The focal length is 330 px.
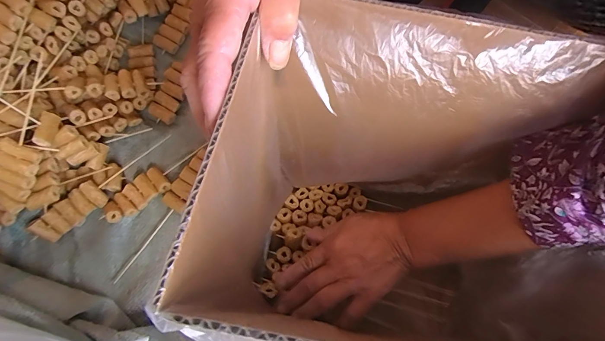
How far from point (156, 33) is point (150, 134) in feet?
0.567

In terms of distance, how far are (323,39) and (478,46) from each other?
0.096m

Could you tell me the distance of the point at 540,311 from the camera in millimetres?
289

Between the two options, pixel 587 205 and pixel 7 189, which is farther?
pixel 7 189

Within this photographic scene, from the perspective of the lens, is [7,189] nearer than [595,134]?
No

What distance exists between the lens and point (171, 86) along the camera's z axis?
1.717 feet

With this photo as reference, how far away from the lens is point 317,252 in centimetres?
37.2

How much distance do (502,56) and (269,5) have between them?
0.146 meters

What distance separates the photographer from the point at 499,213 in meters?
0.281

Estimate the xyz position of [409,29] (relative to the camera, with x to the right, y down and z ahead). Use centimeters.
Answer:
(6.6, -8.7, 20.5)

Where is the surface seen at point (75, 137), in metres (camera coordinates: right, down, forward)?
(-0.292, -0.043, 0.430)

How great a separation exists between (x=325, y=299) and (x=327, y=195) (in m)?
0.146

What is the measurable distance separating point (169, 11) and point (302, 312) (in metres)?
0.513

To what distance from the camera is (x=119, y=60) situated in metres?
0.541

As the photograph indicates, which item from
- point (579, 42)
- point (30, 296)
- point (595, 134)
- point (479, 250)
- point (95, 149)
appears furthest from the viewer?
point (95, 149)

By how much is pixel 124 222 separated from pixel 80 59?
23.9 cm

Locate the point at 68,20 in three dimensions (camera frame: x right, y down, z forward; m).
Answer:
(-0.307, -0.197, 0.438)

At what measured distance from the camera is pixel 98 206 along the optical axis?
478mm

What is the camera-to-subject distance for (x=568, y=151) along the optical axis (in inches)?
9.64

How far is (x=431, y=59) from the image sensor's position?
0.694ft

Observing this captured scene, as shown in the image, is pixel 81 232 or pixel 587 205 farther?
pixel 81 232

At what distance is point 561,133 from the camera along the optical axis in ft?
0.837

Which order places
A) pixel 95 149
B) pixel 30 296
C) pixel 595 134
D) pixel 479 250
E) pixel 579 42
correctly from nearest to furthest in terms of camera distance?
pixel 579 42 → pixel 595 134 → pixel 479 250 → pixel 30 296 → pixel 95 149
